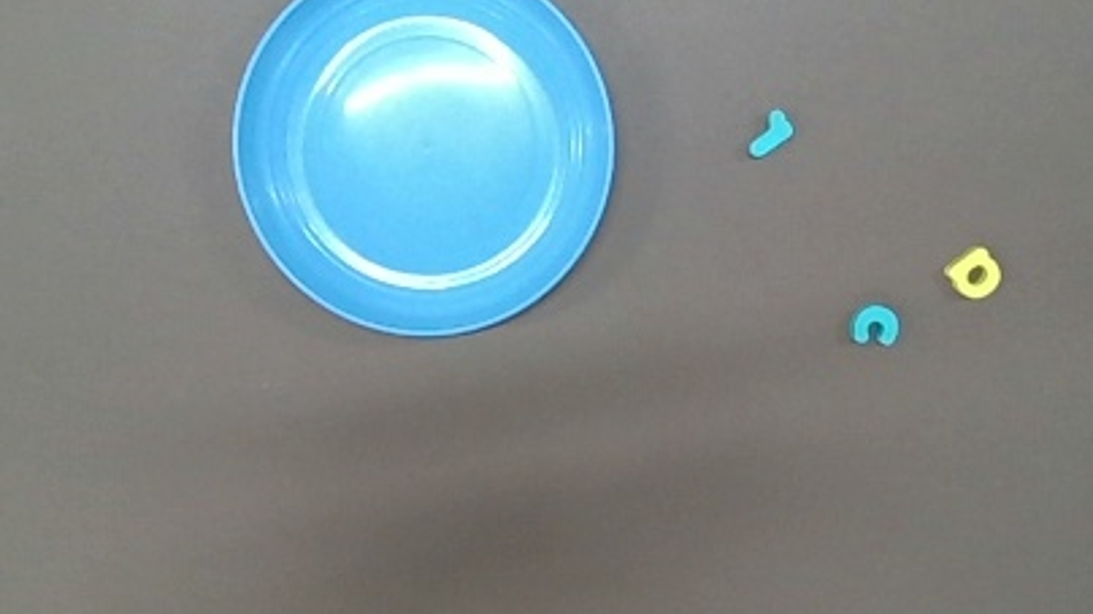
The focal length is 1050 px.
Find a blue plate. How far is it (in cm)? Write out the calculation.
Location: (420, 128)
Opposite edges: (288, 8), (558, 278)
Span in pixels = √((558 - 288)² + (278 - 8)²) = 382 px
Physical span ≈ 19.8 cm
Depth = focal length · physical span / span in pixels = 1050 · 19.8 / 382 = 54.4 cm
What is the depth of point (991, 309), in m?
0.582
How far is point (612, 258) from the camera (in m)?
0.576
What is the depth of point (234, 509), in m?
0.597
